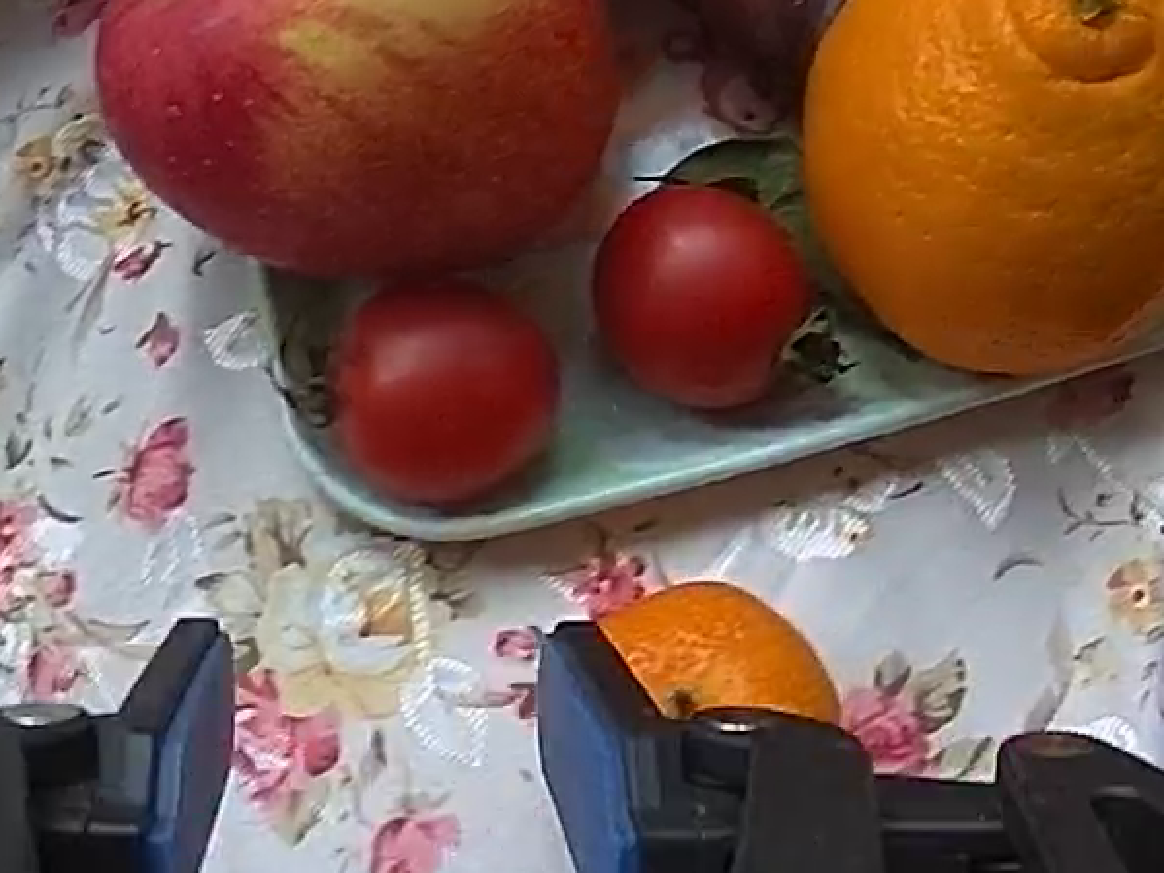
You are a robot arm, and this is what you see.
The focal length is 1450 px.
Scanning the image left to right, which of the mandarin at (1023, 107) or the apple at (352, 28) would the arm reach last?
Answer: the mandarin
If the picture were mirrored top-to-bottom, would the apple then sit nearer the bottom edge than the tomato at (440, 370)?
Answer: yes
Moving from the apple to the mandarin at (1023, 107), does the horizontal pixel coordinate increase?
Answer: yes
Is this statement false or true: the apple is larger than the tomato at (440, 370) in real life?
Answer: true
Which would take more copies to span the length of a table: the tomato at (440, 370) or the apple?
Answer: the tomato
